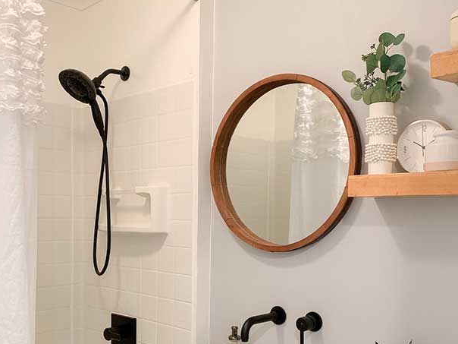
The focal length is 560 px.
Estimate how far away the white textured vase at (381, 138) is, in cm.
148.8
